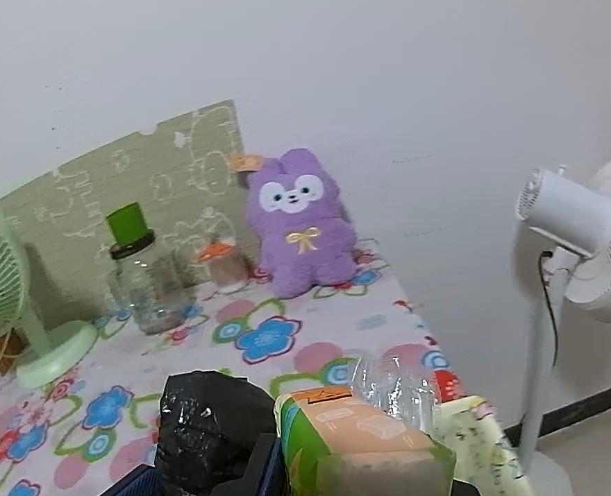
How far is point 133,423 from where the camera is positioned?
42.3 centimetres

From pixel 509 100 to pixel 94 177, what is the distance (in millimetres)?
717

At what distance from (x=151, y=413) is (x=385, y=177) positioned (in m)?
0.509

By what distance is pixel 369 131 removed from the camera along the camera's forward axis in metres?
0.679

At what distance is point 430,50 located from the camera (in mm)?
634

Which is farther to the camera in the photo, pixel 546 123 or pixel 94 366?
pixel 546 123

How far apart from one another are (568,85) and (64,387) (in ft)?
3.259

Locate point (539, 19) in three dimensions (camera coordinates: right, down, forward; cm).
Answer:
(39.8, -44.4, 61.3)

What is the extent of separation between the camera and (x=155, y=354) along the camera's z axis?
55.2cm

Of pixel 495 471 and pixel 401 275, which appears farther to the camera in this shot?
pixel 401 275

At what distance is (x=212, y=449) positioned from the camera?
11.7 centimetres

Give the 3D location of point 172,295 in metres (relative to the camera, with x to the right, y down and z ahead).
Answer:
(-0.195, 0.064, 0.606)

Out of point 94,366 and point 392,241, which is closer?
point 94,366

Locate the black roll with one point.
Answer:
(207, 440)

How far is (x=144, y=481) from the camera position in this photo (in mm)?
118

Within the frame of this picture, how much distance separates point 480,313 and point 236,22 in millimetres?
708

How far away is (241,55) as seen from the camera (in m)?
0.620

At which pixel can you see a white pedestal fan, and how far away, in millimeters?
(600, 238), 554 millimeters

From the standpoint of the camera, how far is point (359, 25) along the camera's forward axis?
0.615 meters
